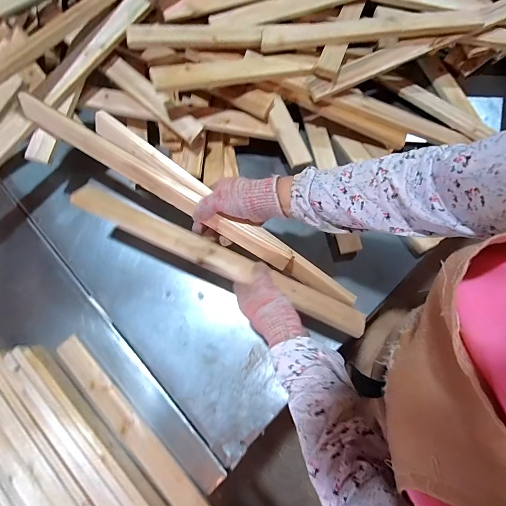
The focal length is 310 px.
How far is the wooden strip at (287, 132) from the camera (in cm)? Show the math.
Edges: (274, 95), (308, 165)
Real size: about 14.8 cm
Apparent size = sqrt((308 - 274)^2 + (165 - 95)^2) = 78 px
Distance from the camera = focal length * real size / apparent size = 310 * 14.8 / 78 = 58.8 cm
